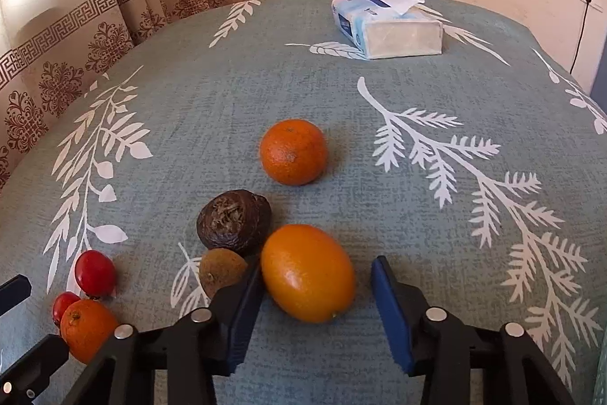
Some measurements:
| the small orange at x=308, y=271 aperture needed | 35 mm |
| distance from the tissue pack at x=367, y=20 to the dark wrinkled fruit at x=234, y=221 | 221 mm |
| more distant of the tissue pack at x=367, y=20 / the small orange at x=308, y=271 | the tissue pack |
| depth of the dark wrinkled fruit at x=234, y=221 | 128 mm |
